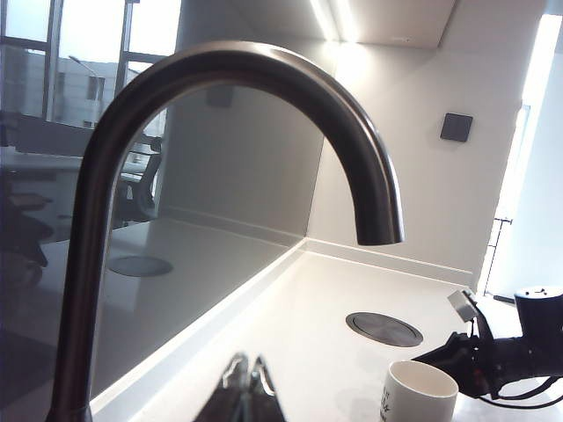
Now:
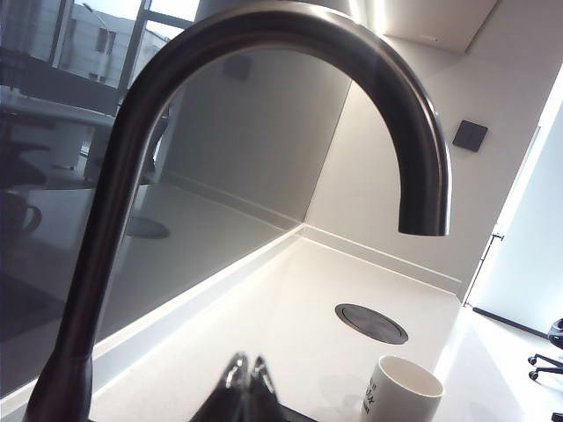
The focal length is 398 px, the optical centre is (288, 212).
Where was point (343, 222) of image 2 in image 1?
[345, 231]
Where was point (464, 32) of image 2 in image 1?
[433, 29]
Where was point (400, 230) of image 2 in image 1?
[360, 243]
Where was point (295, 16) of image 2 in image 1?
[229, 57]
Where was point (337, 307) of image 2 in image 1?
[348, 317]
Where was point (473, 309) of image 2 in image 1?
[494, 297]
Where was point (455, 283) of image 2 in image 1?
[466, 275]
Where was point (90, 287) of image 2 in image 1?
[80, 338]
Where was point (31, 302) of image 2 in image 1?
[33, 359]
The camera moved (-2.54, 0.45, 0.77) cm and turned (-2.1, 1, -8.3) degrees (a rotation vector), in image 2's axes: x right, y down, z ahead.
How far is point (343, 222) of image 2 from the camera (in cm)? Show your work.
Match in image 1: (345, 231)
Lens distortion: small
Without the rotation = (345, 231) rotated by (2.1, -1, 8.3) degrees = (336, 224)
Disparity in x = 336 - 343 = -7 px, too small to triangulate
Depth by eye ≈ 140.8 cm
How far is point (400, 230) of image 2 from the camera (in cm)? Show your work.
Match in image 1: (360, 243)
Lens distortion: small
Without the rotation = (360, 243) rotated by (2.1, -1, 8.3) degrees = (349, 238)
Disparity in x = 349 - 400 = -51 px
Pixels from centre = 349 - 288 = 61 px
Depth = (focal length · move right - pixels from centre · move ahead) / disparity = (398 · (-2.54) - 61 · 0.77) / (-51) = (-1010.92 - 46.97) / (-51) = -1057.89 / (-51) = 20.7 cm
